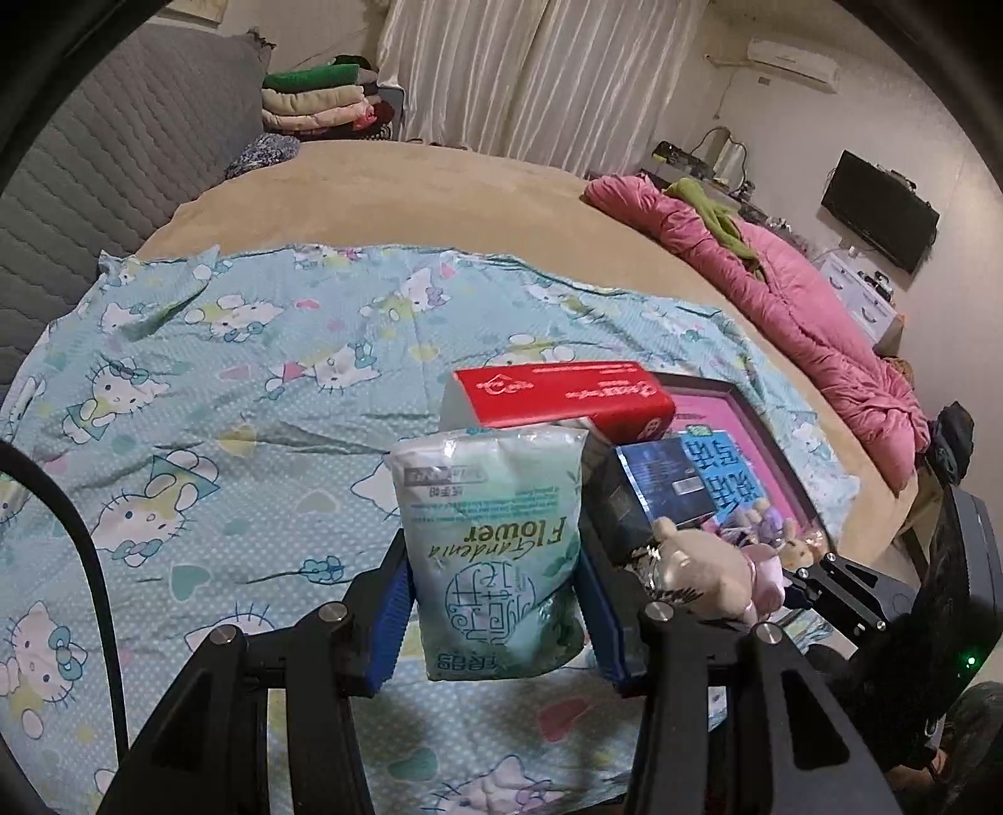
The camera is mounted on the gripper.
true width of the pale green tissue pack at pixel (489, 504):
4.7 centimetres
further back: the cartoon-print sheet at pixel (217, 411) or the pale green tissue pack at pixel (489, 504):
The cartoon-print sheet
the pink quilt at pixel (795, 310) distance from viewpoint:
76.3 centimetres
